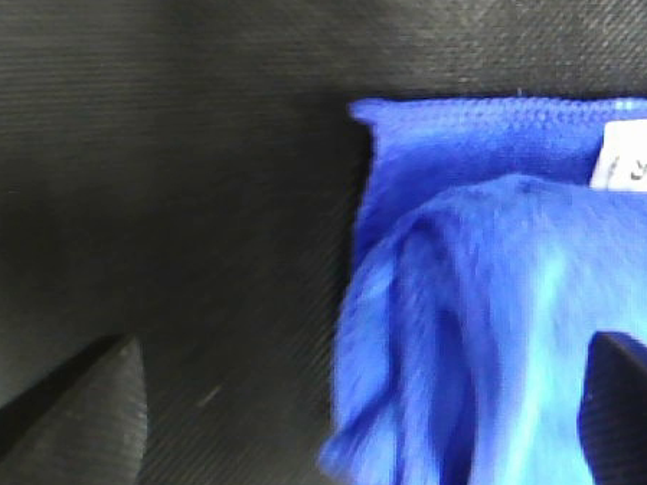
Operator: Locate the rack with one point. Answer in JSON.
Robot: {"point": null}
